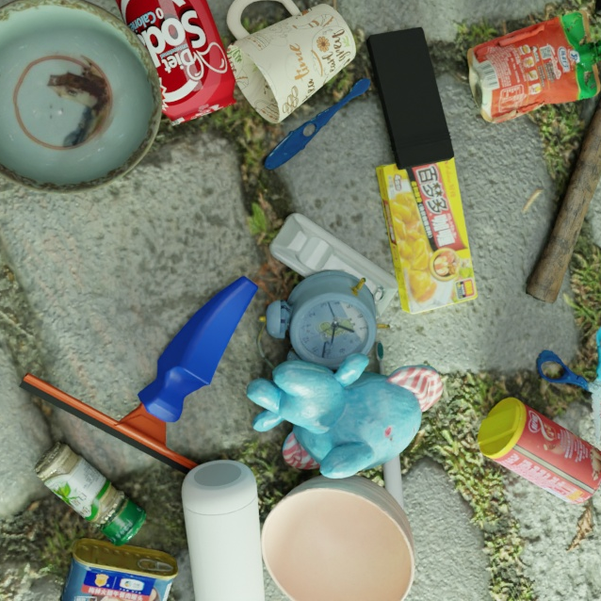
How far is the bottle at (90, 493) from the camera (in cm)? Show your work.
Endpoints: (43, 455), (136, 533)
Real size ≈ 11.3 cm
Size in the image = √((136 - 43)² + (533 - 455)²) = 121 px
Focal length ≈ 860 px
Distance = focal length · real size / size in the image = 860 · 11.3 / 121 = 80.3 cm
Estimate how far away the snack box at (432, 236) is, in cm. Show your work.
Endpoints: (415, 166), (441, 307)
Real size ≈ 14.4 cm
Size in the image = √((441 - 415)² + (307 - 166)²) = 143 px
Distance = focal length · real size / size in the image = 860 · 14.4 / 143 = 86.6 cm
